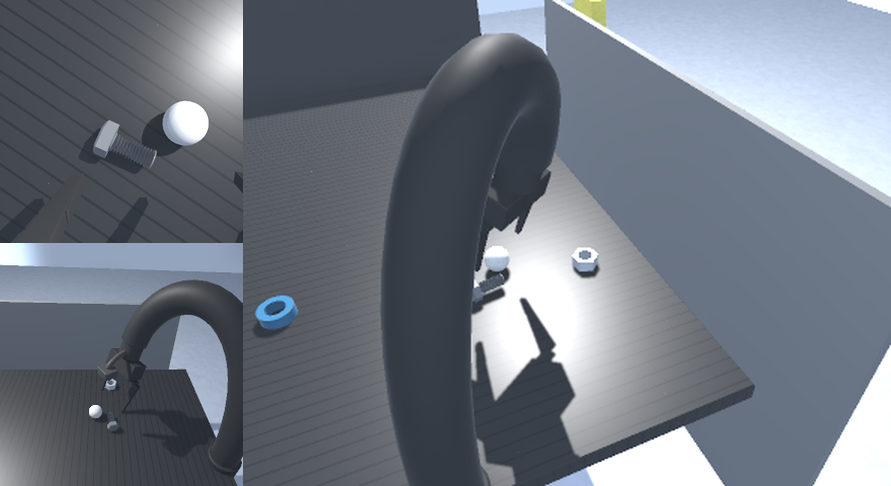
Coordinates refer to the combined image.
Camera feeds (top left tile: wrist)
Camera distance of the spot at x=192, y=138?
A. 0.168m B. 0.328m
A
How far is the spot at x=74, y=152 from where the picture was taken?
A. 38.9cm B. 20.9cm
B
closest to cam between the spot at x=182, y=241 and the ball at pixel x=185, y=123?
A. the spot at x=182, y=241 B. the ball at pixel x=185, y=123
B
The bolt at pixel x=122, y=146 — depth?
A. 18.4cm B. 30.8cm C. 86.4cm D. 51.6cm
A
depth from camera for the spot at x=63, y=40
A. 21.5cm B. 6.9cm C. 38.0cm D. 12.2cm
A
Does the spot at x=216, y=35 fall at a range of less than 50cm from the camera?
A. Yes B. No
A
